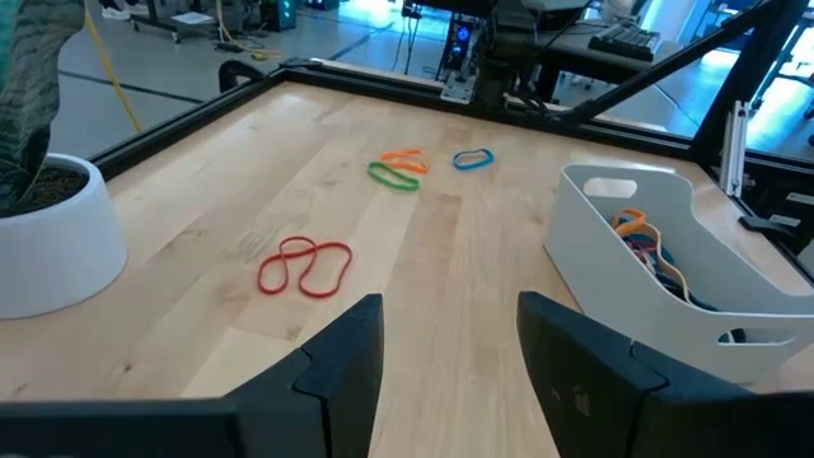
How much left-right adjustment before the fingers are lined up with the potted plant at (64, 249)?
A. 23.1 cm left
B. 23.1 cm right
A
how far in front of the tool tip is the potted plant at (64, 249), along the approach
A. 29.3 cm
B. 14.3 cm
B
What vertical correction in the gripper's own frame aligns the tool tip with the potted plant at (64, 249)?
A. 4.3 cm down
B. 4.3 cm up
A
